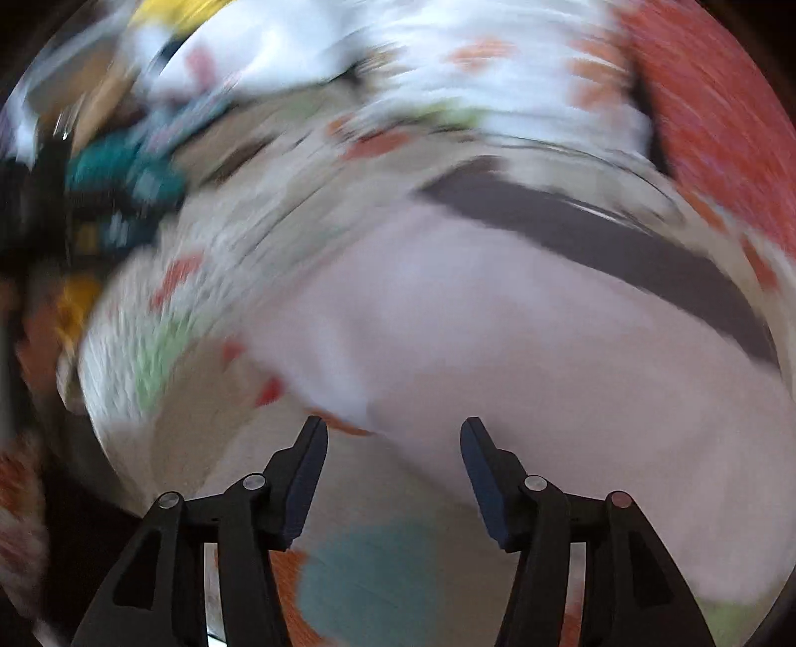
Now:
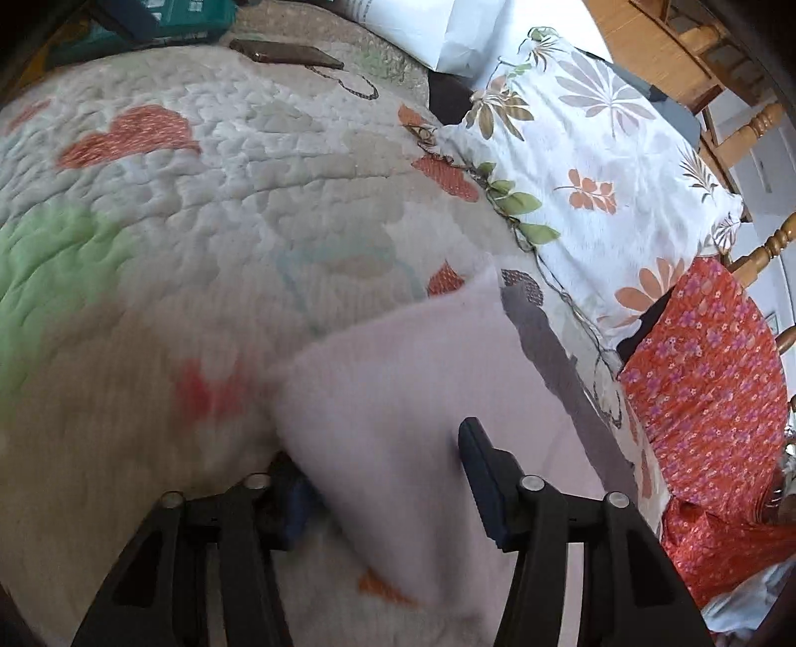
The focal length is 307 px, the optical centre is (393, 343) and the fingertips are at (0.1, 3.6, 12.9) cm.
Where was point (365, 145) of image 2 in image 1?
[305, 177]
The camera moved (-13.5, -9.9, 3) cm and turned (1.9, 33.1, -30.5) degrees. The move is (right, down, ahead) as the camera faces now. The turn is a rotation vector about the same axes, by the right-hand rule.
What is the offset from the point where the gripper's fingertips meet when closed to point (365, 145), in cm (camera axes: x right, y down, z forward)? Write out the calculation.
Same point in image 1: (305, 177)
Lens distortion: large, but it has little effect on this depth
Without the rotation = (305, 177) rotated by (-1.9, -33.1, 30.5) degrees = (208, 62)
Parallax in x = 208 - 365 = -157 px
Pixels from centre = 208 - 393 = -185 px
Depth = (focal length * move right - pixels from centre * move ahead) / parallax = (307 * (-13.5) - (-185) * 3) / (-157) = (-4144.5 - (-555)) / (-157) = -3589.5 / (-157) = 22.9 cm
Right of the camera ≈ -2.4 cm
Down from the camera ≈ -17.5 cm
Offset = (right, down, depth) - fingertips = (-2.4, -17.5, 22.9) - (0.1, 3.6, 12.9) = (-2.5, -21.1, 10.0) cm
Would the fingertips close on that exact spot? no
